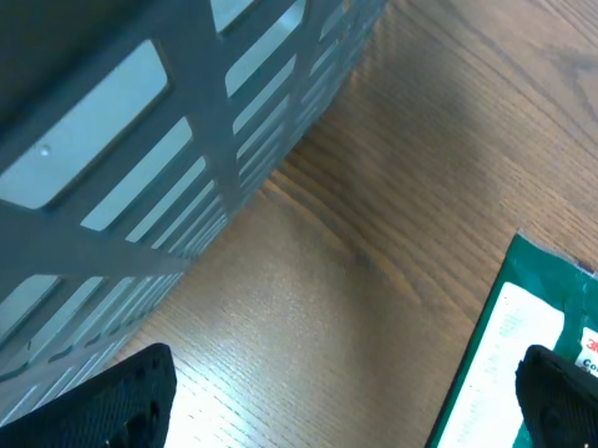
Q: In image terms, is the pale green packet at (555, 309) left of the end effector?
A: no
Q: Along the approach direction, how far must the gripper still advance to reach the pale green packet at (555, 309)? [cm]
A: 17.5
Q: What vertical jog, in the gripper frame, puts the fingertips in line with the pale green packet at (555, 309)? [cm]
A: down: 11.9
